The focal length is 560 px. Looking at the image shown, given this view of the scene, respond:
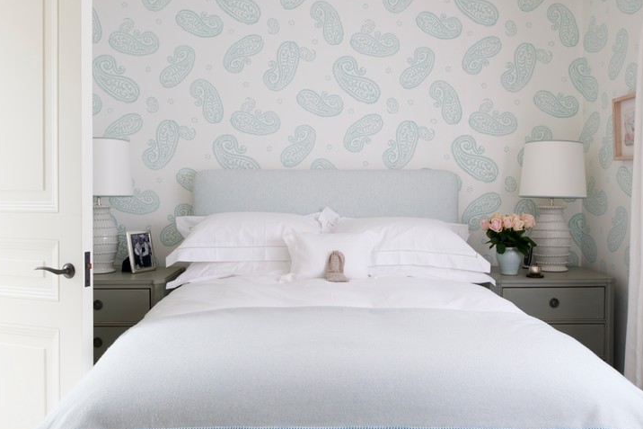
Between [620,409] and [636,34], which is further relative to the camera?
[636,34]

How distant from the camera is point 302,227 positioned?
3054 millimetres

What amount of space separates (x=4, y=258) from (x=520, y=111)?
2918 mm

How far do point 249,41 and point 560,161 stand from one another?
198 cm

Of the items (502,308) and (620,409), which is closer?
(620,409)

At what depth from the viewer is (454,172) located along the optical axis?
11.6ft

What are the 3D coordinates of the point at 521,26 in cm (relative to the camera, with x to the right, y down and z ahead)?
(125, -118, 349)

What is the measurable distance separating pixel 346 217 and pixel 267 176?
1.75 feet

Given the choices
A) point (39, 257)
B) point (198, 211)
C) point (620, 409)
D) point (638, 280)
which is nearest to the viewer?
point (620, 409)

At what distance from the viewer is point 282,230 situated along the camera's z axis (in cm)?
301

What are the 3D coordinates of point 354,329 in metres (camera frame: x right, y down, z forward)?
(0.11, 0.37, 1.85)

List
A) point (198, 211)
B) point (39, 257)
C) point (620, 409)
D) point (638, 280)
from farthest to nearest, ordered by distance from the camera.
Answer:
point (198, 211), point (638, 280), point (39, 257), point (620, 409)

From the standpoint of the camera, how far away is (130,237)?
10.4 ft

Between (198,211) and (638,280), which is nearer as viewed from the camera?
(638,280)

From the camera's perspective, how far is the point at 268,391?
147cm

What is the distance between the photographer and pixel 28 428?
83.0 inches

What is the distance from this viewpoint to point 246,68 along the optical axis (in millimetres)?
3472

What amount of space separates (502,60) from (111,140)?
94.4 inches

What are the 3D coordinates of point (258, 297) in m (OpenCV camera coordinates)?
(-0.26, 0.34, 2.34)

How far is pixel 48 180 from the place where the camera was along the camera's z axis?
6.62ft

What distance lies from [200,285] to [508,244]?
1.71m

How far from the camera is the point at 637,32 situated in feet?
9.52

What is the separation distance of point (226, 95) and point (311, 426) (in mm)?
2470
